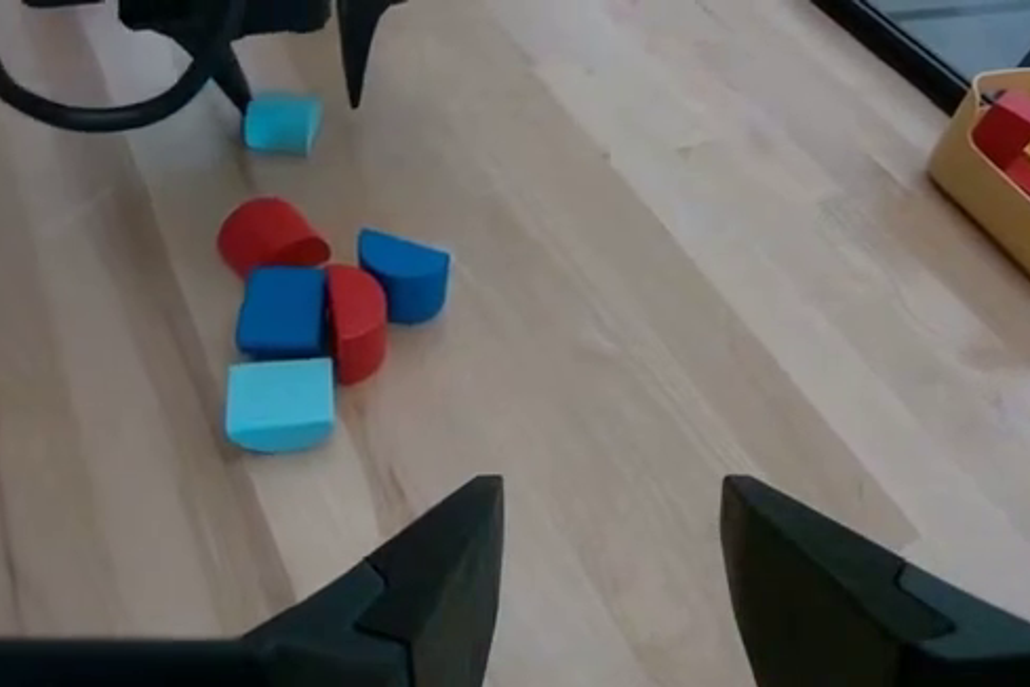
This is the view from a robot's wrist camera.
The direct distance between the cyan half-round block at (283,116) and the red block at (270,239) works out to 0.091 meters.
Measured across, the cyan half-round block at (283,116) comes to 0.035 meters.
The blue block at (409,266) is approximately 0.029 meters in width.
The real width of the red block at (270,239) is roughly 0.039 meters.
